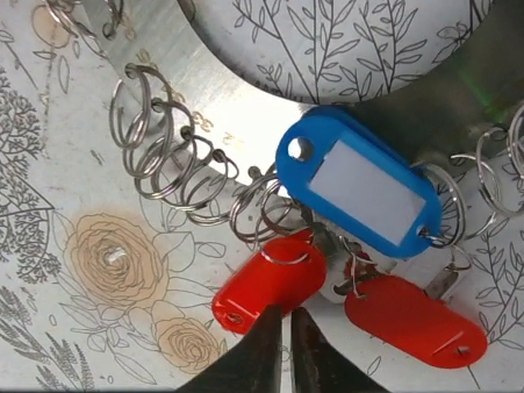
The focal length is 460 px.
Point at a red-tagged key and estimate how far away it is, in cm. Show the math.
Position in the image: (393, 309)
Opposite edges: (358, 291), (481, 356)
Size in pixels = √((481 - 358)² + (356 - 291)²) = 139 px
Actual size ≈ 4.4 cm
Depth = focal length · actual size / size in pixels = 460 · 4.4 / 139 = 14.6 cm
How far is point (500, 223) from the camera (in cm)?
12.7
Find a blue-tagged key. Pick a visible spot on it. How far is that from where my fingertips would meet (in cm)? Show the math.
Where the fingertips would meet: pixel (285, 316), depth ≈ 14.9 cm
Blue-tagged key: pixel (334, 164), depth ≈ 11.5 cm
Forward = object depth - fingertip depth = 11.5 - 14.9 = -3.4 cm
Right of the fingertips ≈ 1.2 cm
Down from the fingertips ≈ -4.3 cm
Distance = √(forward² + right² + down²) = √((-3.4)² + 1.2² + (-4.3)²) = 5.6 cm
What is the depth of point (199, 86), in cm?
12.7
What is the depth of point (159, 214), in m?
0.15
